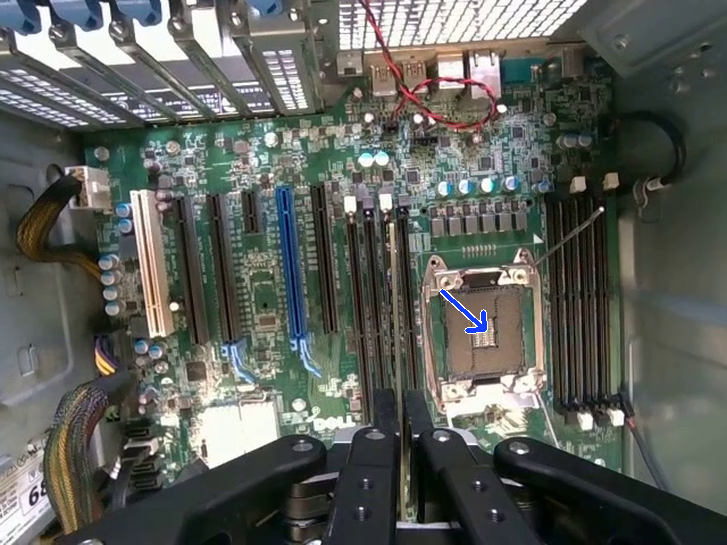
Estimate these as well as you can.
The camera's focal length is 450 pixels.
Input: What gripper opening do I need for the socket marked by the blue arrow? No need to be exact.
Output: Approx. 5 cm
